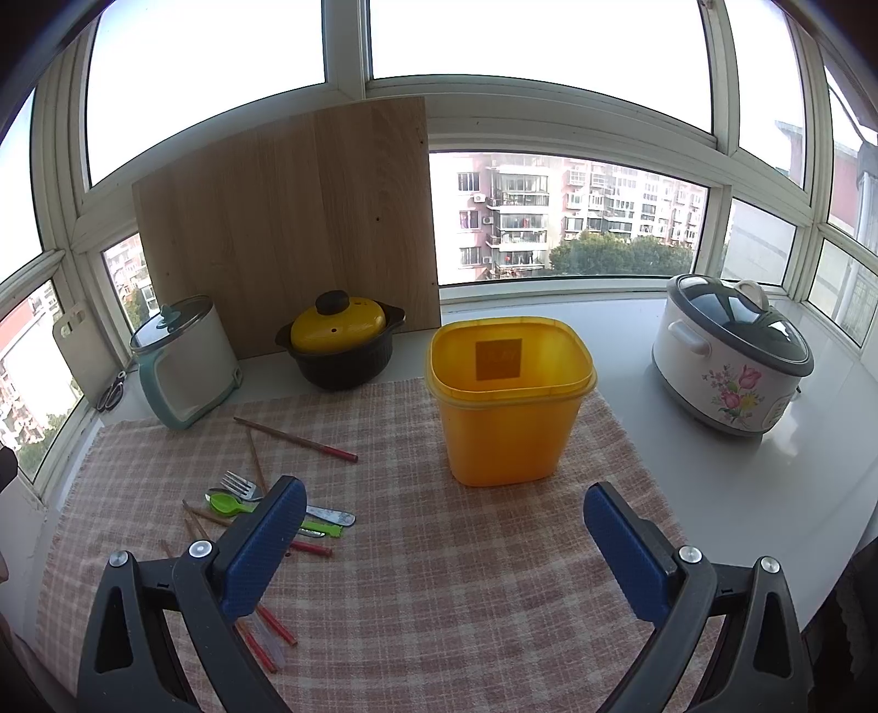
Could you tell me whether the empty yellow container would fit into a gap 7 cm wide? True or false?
false

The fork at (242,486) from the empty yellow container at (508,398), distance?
My estimate is 33 cm.

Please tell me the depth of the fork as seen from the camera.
35 cm from the camera.

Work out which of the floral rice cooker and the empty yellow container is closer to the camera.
Pretty sure it's the empty yellow container.

